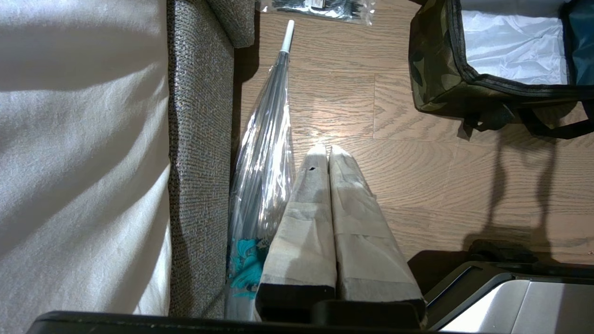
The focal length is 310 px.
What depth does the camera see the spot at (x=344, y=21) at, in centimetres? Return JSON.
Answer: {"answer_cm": 61.6}
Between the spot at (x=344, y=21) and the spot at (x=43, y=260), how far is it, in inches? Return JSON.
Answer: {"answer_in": 24.3}
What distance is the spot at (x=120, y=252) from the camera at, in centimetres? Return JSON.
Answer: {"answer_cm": 20.1}
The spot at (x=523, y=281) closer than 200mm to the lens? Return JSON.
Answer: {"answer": false}
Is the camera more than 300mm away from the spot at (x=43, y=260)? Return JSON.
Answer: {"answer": false}
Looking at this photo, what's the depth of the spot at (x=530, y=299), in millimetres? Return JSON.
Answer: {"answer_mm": 334}
